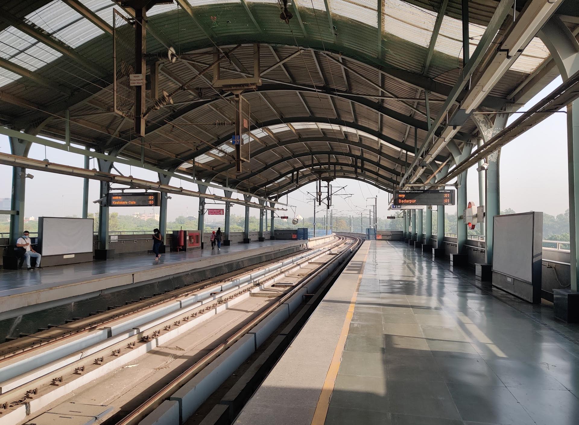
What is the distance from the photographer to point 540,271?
26.2ft

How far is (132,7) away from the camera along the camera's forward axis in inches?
301

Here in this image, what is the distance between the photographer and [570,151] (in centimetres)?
680

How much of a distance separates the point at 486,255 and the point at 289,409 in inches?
414

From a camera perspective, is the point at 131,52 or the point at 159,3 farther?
the point at 131,52

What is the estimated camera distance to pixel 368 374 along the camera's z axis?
14.1 ft

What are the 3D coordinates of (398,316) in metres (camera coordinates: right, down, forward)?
(2.10, 2.00, 7.05)

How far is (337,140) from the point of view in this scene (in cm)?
2633

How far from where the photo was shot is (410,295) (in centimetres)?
923

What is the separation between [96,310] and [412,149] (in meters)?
16.0

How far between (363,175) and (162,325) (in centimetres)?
3517

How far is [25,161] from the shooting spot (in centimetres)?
1030

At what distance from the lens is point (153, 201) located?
58.3 ft

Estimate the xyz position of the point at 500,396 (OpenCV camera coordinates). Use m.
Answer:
(2.16, 1.88, 3.75)

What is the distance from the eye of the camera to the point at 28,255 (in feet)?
42.8

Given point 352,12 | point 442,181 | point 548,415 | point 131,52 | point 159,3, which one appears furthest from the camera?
point 442,181

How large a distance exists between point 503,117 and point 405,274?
20.2 feet

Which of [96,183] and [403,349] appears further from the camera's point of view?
[96,183]

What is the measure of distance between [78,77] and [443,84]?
1242 centimetres

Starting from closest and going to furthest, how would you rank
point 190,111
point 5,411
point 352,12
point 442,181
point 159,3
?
1. point 5,411
2. point 159,3
3. point 352,12
4. point 442,181
5. point 190,111

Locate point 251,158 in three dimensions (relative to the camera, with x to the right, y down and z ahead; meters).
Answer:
(-3.09, -4.37, 29.53)

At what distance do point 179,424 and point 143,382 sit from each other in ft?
4.92

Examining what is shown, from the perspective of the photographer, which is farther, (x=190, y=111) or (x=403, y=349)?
(x=190, y=111)
